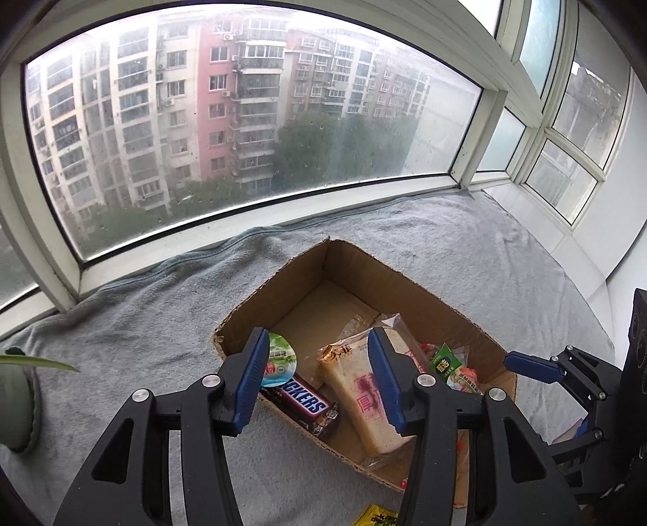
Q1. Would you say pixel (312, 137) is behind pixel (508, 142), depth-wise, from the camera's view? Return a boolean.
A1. false

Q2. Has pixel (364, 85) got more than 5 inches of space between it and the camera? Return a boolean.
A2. true

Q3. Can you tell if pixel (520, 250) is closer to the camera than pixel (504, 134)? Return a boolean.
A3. true

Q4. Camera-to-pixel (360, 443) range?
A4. 7.1 inches

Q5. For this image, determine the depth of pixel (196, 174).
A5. 10.5 inches

